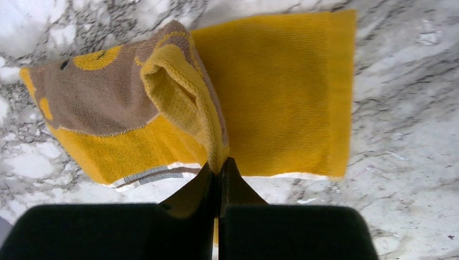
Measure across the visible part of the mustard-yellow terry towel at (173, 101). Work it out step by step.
Real size ≈ 24.1 cm
Edge pixels: (39, 108), (351, 93)
Apparent size = sqrt((351 - 39)^2 + (108 - 93)^2) = 312 px
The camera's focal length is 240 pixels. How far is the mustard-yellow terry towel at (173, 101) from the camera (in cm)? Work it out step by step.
Distance from the camera = focal length * real size / apparent size = 240 * 24.1 / 312 = 18.5 cm
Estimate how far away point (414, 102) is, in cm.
15.8
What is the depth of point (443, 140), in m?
0.17
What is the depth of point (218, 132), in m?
0.12
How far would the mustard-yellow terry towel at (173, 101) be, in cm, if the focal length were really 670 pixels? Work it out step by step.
Distance from the camera = focal length * real size / apparent size = 670 * 24.1 / 312 = 51.8 cm
